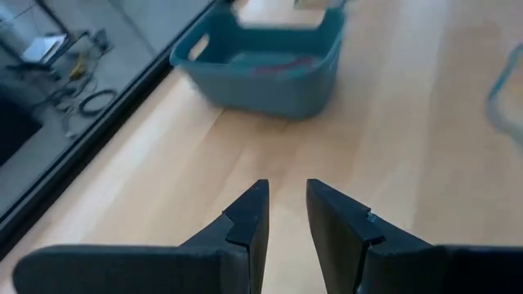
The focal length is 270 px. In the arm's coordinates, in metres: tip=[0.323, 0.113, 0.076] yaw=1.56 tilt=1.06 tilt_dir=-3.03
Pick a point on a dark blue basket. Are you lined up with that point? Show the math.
Dark blue basket: pixel (288, 85)
Going straight down, the gripper lands at: (307, 259)
Offset right in the image ≈ 0.002 m
Offset up in the image ≈ 0.114 m
Image right, in the arm's axes = (cos(yaw), sin(yaw)) = (cos(1.56), sin(1.56)) = (0.011, 1.000)
Image up, in the arm's axes = (-sin(yaw), cos(yaw)) = (-1.000, 0.011)
Move = offset right · image right + offset up · image up = 0.002 · (0.011, 1.000) + 0.114 · (-1.000, 0.011) = (-0.114, 0.003) m
Target = tip + move = (0.323, 0.113) + (-0.114, 0.003) = (0.209, 0.116) m
Distance to move = √((-0.114)² + 0.003²) = 0.114 m
Lined up (within 0.02 m)? 0.114 ≥ 0.02, so no
